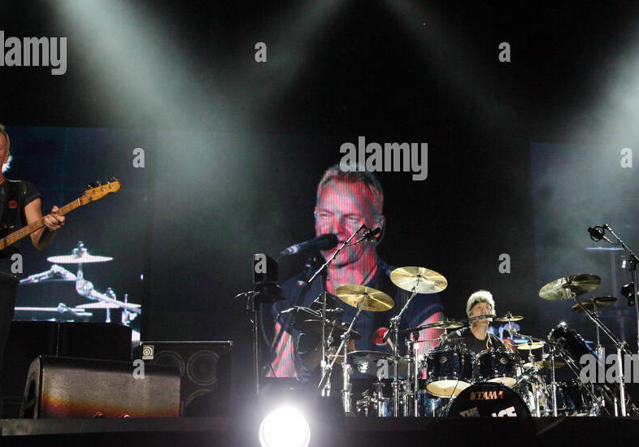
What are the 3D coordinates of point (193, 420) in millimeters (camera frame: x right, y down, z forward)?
(-473, 746, 3482)

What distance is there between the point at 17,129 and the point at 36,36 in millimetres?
960

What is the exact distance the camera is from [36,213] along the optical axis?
5.03m

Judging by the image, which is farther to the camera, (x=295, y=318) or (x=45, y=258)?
(x=45, y=258)

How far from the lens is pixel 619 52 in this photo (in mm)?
8374

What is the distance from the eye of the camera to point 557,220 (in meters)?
7.89

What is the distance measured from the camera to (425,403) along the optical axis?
6245 mm

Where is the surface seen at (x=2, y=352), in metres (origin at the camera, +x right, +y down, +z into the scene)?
(-1.60, 0.65, 4.70)

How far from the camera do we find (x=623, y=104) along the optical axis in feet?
27.0

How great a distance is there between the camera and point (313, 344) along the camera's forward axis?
662 cm

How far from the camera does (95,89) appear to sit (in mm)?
8178

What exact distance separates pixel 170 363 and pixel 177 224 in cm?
198

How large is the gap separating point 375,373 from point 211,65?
3305mm

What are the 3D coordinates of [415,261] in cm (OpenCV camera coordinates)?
(84, 33, 791)

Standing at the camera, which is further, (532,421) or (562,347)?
(562,347)

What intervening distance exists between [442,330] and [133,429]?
14.3 feet

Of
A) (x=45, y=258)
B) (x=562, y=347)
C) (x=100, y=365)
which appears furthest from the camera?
(x=45, y=258)

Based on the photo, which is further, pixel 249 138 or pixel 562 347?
pixel 249 138

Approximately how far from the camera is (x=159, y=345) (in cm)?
605

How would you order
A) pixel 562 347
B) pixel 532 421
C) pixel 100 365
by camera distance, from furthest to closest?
pixel 562 347, pixel 100 365, pixel 532 421

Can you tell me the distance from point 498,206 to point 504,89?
1134 mm

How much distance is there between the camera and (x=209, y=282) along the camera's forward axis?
7.67m

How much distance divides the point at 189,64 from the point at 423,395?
3.81 metres
